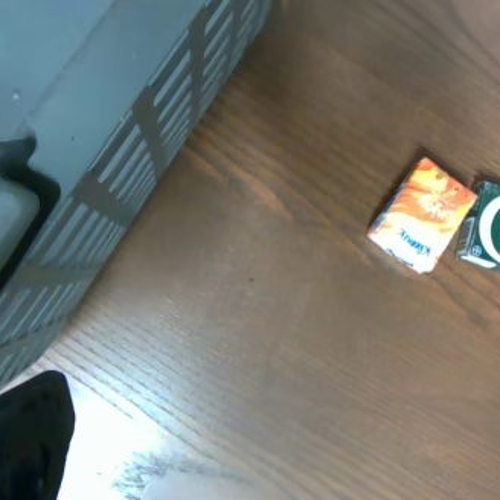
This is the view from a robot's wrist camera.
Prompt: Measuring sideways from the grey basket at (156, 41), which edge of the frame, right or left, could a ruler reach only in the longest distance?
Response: Right

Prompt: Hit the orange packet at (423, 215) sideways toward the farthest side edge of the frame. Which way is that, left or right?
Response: Left

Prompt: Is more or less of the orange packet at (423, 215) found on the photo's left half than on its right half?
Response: Less

